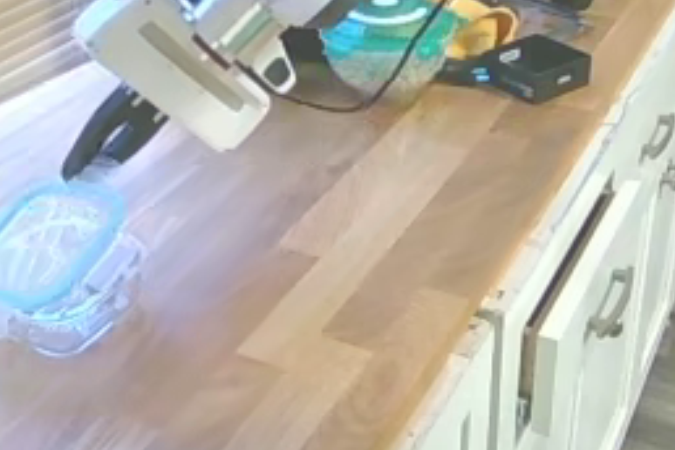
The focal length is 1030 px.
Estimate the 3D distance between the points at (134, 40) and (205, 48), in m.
0.061
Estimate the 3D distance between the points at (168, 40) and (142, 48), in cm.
2.4
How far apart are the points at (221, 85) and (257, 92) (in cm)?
3.4
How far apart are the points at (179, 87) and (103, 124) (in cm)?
7.2
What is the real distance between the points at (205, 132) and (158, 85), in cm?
7.5
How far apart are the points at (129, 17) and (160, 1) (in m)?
0.028
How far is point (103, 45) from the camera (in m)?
0.827
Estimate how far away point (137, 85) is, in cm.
86.4
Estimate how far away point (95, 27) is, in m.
0.818
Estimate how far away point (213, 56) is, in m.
0.867
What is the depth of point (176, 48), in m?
0.865
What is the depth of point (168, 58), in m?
0.864
